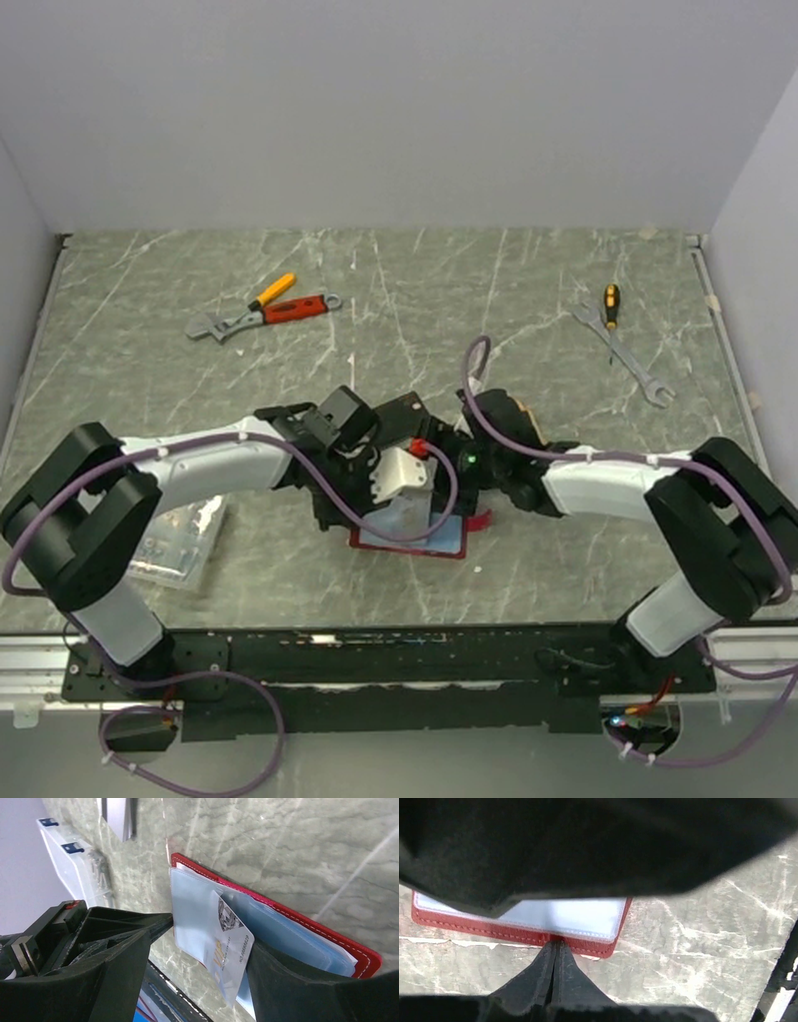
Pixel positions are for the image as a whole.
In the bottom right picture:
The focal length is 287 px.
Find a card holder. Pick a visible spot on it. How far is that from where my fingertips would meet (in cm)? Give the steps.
Where the fingertips would meet: pixel (558, 945), depth: about 14.9 cm
Card holder: pixel (488, 924), depth: about 14.3 cm
Ahead = object depth - fingertip depth = 14.3 - 14.9 = -0.6 cm
Right of the fingertips: about -3.4 cm
Down from the fingertips: about -1.1 cm
Straight-line distance = sqrt(ahead^2 + right^2 + down^2) = sqrt((-0.6)^2 + (-3.4)^2 + (-1.1)^2) = 3.6 cm
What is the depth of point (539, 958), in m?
0.112
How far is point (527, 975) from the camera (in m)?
0.094
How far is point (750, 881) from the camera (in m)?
0.151
